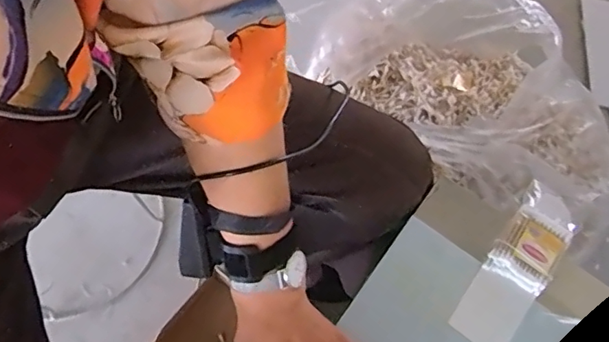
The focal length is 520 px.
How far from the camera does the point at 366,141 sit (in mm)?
514

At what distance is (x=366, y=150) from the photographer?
51.0 cm

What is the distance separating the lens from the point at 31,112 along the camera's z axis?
0.855ft

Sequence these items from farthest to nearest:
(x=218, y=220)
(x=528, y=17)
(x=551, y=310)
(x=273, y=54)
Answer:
(x=528, y=17) > (x=551, y=310) > (x=218, y=220) > (x=273, y=54)

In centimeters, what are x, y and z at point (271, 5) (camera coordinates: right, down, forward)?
(-2.0, -9.9, 31.2)

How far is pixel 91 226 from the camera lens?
954mm

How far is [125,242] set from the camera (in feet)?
3.117

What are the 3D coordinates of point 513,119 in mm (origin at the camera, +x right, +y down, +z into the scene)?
(302, -75, 753)

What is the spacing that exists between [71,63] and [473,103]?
648 millimetres

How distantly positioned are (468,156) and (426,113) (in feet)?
0.394

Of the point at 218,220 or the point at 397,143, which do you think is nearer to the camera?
the point at 218,220

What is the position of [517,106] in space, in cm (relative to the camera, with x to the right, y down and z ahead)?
(29.7, -9.1, 73.1)

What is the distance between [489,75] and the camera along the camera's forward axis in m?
0.872

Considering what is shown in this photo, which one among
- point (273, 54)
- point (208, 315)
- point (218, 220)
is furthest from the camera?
point (208, 315)

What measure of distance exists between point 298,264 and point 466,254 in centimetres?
19.8

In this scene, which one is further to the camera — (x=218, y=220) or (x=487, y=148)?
(x=487, y=148)

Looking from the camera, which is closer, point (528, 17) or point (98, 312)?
point (528, 17)

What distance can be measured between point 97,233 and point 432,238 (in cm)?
65.9

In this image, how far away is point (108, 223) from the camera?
3.135 feet

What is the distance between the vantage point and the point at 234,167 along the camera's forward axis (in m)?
0.366

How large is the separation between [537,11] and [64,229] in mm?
850

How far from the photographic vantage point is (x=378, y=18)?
79.3cm

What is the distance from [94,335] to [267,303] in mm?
595
